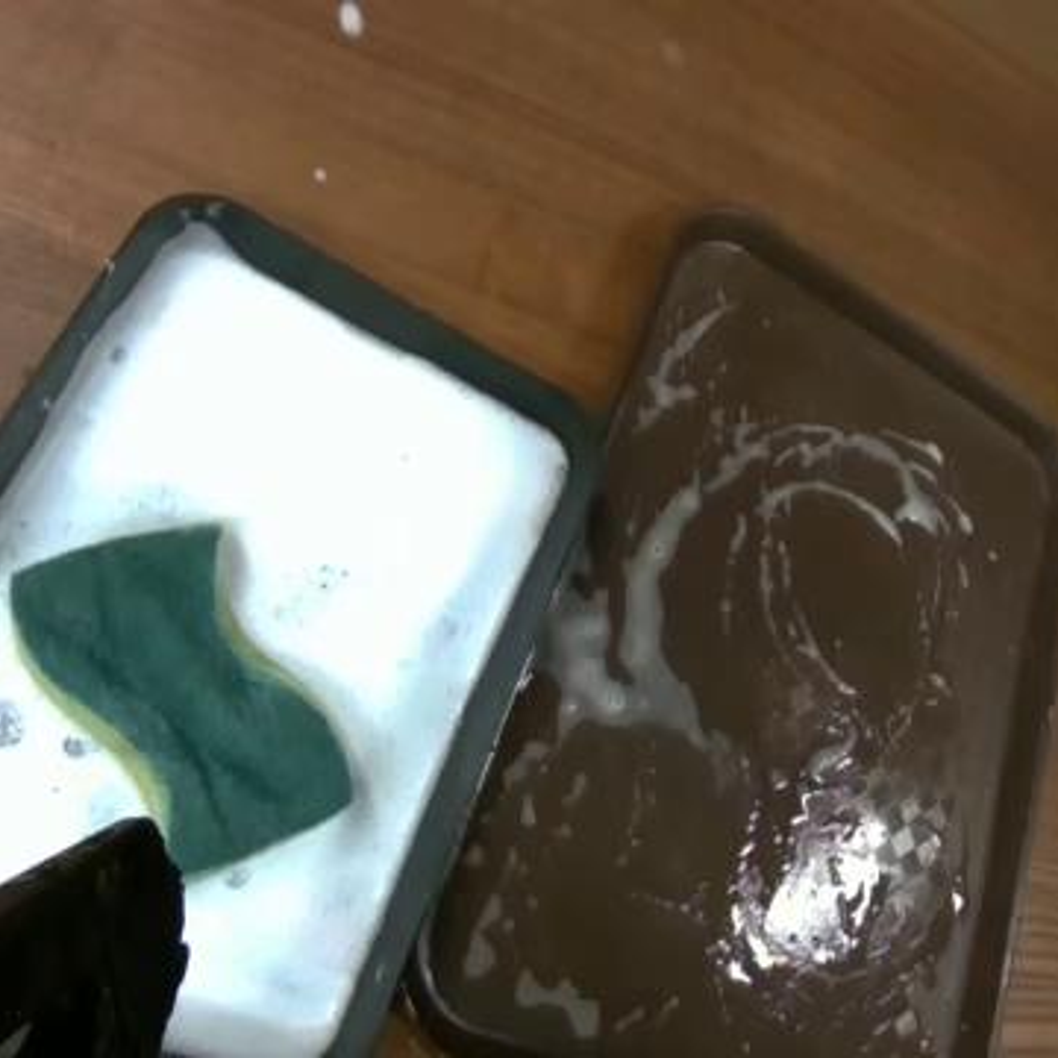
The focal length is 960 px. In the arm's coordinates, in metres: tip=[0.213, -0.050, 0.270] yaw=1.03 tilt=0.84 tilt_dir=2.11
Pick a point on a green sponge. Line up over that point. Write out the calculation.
Green sponge: pixel (186, 692)
Where the gripper would land: (298, 804)
Gap right in the image ≈ -0.038 m
Gap up in the image ≈ 0.034 m
Image right, in the arm's axes = (cos(yaw), sin(yaw)) = (cos(1.03), sin(1.03)) = (0.515, 0.857)
Image up, in the arm's axes = (-sin(yaw), cos(yaw)) = (-0.857, 0.515)
Move = gap right × image right + gap up × image up = -0.038 × (0.515, 0.857) + 0.034 × (-0.857, 0.515) = (-0.049, -0.015) m
Target = tip + move = (0.213, -0.050) + (-0.049, -0.015) = (0.164, -0.065) m
Length of the move = √((-0.049)² + (-0.015)²) = 0.051 m
Lined up before moving (within 0.02 m)? 0.051 ≥ 0.02, so no
